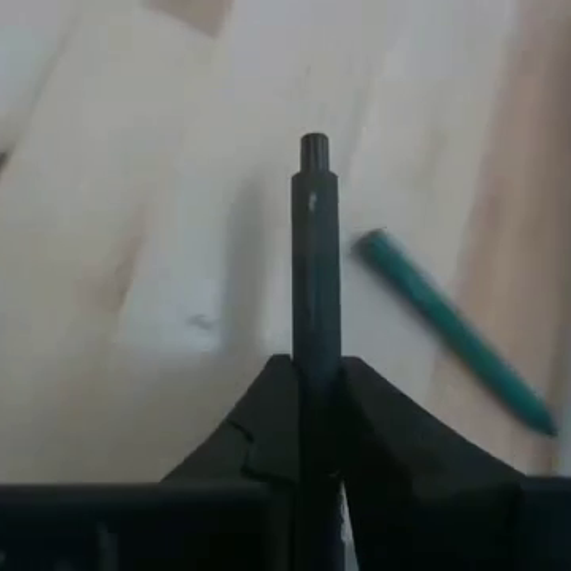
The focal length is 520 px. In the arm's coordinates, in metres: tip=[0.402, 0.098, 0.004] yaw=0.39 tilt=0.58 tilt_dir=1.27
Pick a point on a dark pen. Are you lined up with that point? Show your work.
Dark pen: pixel (311, 238)
Going straight down, the gripper lands at: (278, 370)
Offset right in the picture ≈ -0.003 m
Offset up in the picture ≈ 0.028 m
Picture right, in the arm's axes = (cos(yaw), sin(yaw)) = (cos(0.39), sin(0.39)) = (0.925, 0.380)
Picture up, in the arm's axes = (-sin(yaw), cos(yaw)) = (-0.380, 0.925)
Move = offset right × picture right + offset up × picture up = -0.003 × (0.925, 0.380) + 0.028 × (-0.380, 0.925) = (-0.013, 0.025) m
New position = tip + move = (0.402, 0.098) + (-0.013, 0.025) = (0.389, 0.123) m
Length of the move = √((-0.013)² + 0.025²) = 0.028 m
Lined up (within 0.02 m)? 0.028 ≥ 0.02, so no
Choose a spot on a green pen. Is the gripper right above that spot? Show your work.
Green pen: pixel (451, 330)
Going straight down, the gripper lands at: (278, 370)
Offset right in the picture ≈ 0.049 m
Offset up in the picture ≈ 0.010 m
Picture right, in the arm's axes = (cos(yaw), sin(yaw)) = (cos(0.39), sin(0.39)) = (0.925, 0.380)
Picture up, in the arm's axes = (-sin(yaw), cos(yaw)) = (-0.380, 0.925)
Move = offset right × picture right + offset up × picture up = 0.049 × (0.925, 0.380) + 0.010 × (-0.380, 0.925) = (0.042, 0.028) m
New position = tip + move = (0.402, 0.098) + (0.042, 0.028) = (0.444, 0.126) m
Length of the move = √(0.042² + 0.028²) = 0.050 m
Lined up (within 0.02 m)? 0.050 ≥ 0.02, so no
